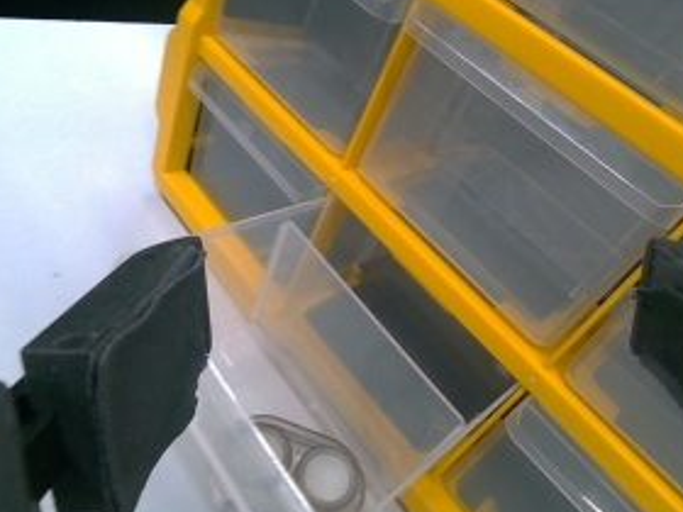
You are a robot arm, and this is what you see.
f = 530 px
the drawer at (537, 201) measured length - 0.11m.
the drawer at (537, 201) depth value - 0.19m.
